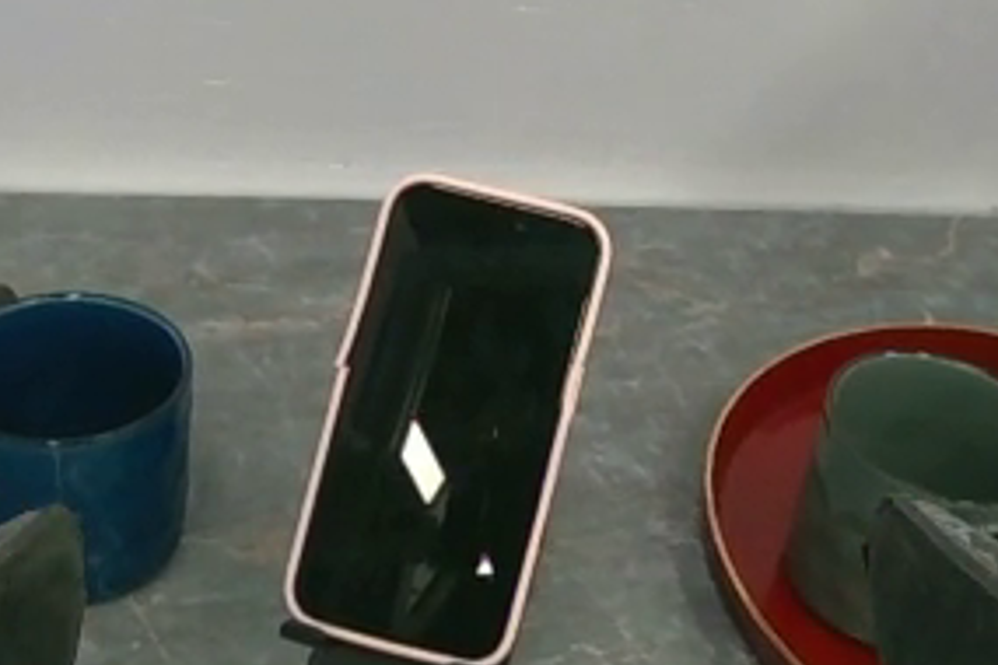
Q1. If the dark grey cup were nudged slightly to the right in the image, would the gap between it and the phone in the photo shrink?
A1. No.

Q2. To slide the dark grey cup horizontally in the image until it touches the phone, which way does the dark grey cup move, right or left?
A2. Left.

